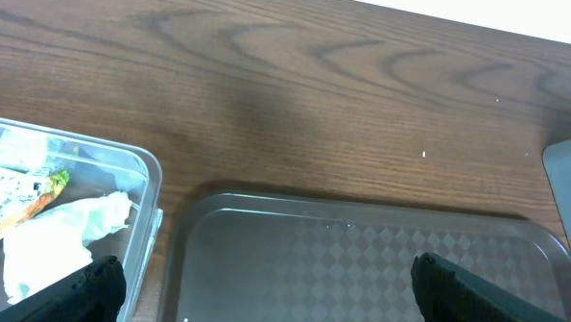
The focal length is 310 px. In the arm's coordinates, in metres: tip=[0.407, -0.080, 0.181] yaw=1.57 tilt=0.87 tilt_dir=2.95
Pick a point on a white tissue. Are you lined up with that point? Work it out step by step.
White tissue: pixel (47, 253)
Where the gripper would land if it went straight down: (217, 283)
Offset right in the image ≈ -0.127 m
Offset up in the image ≈ 0.018 m
Image right, in the arm's axes = (cos(yaw), sin(yaw)) = (cos(1.57), sin(1.57)) = (0.001, 1.000)
Image up, in the arm's axes = (-sin(yaw), cos(yaw)) = (-1.000, 0.001)
Move = offset right · image right + offset up · image up = -0.127 · (0.001, 1.000) + 0.018 · (-1.000, 0.001) = (-0.018, -0.127) m
Goal = tip + move = (0.407, -0.080) + (-0.018, -0.127) = (0.389, -0.207) m
Distance to move = √((-0.018)² + (-0.127)²) = 0.128 m
Lined up (within 0.02 m)? 0.128 ≥ 0.02, so no
